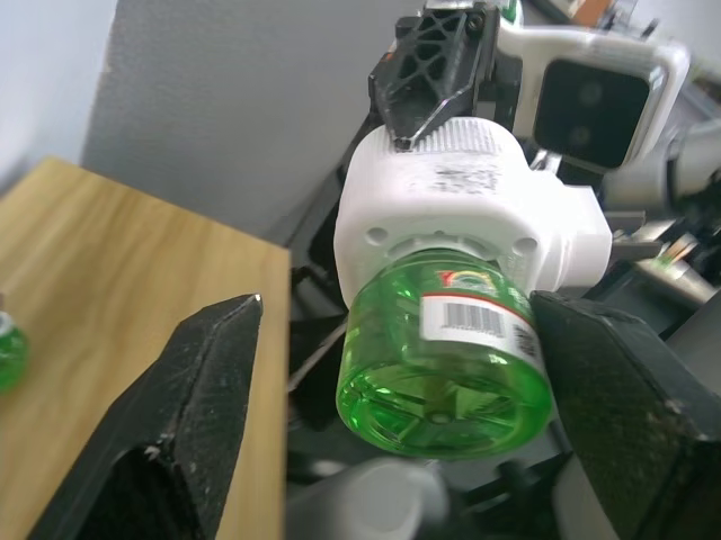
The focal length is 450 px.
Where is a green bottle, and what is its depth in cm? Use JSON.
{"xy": [447, 358], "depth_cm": 8.1}
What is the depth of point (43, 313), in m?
0.359
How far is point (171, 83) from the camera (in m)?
0.667
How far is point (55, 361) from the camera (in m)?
0.333
